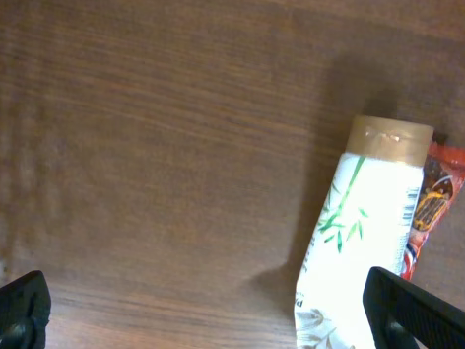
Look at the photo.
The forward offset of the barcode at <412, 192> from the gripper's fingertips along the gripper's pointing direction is 10.1 cm.
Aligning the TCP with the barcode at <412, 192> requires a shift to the right.
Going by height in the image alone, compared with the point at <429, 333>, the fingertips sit higher.
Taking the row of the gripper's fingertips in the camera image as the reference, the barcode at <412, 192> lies above it.
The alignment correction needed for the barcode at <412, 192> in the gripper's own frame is 12.6 cm right and 2.5 cm down.
